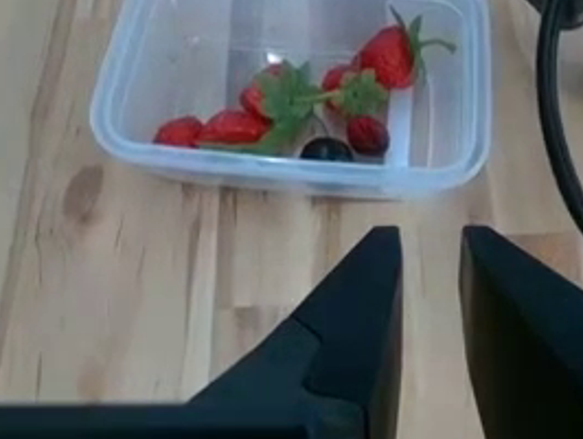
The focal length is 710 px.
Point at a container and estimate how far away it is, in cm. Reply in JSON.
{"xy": [233, 12], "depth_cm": 38.6}
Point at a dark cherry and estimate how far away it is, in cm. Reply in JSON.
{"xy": [325, 150], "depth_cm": 33.3}
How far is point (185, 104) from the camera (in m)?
0.365
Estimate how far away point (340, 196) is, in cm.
34.3
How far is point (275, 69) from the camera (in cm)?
35.0
